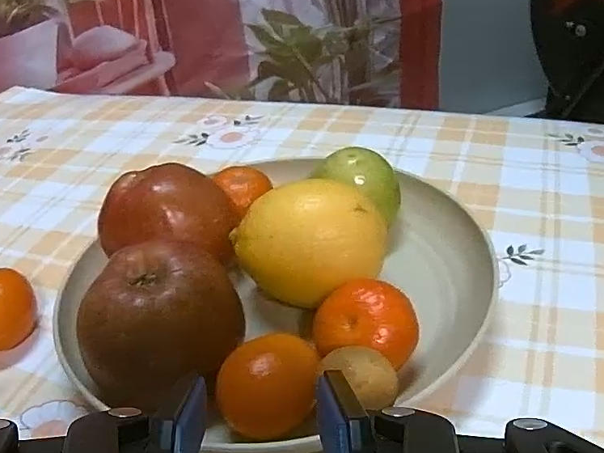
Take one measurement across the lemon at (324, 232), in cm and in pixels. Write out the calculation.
True span ≈ 5.9 cm
Edges: (246, 271), (375, 207)
Apparent span = √((375 − 246)² + (271 − 207)²) = 144 px
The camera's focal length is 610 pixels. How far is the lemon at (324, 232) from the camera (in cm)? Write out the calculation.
Depth = focal length × true span / apparent span = 610 × 5.9 / 144 = 25.0 cm
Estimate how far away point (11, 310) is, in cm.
27.0
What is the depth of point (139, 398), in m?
0.209
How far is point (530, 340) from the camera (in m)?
0.235
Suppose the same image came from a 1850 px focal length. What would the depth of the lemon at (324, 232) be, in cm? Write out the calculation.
Depth = focal length × true span / apparent span = 1850 × 5.9 / 144 = 75.8 cm
